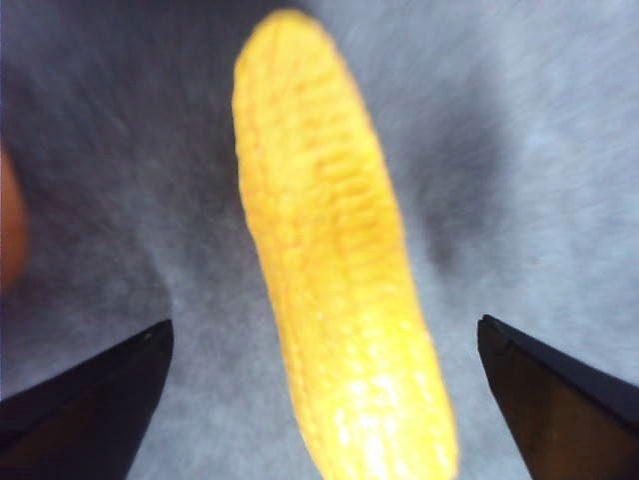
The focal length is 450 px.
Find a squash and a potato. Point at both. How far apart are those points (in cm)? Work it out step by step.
Squash: pixel (334, 270), depth ≈ 10.9 cm
Potato: pixel (8, 219), depth ≈ 9.9 cm
Difference in the image plane ≈ 7.2 cm
Depth difference = 10.9 − 9.9 = 1.0 cm
Total distance = √(difference in the image plane² + depth difference²) = √(7.2² + 1.0²) = 7.3 cm
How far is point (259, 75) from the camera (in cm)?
11.2
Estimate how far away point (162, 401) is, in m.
0.145
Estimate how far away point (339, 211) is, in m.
0.108
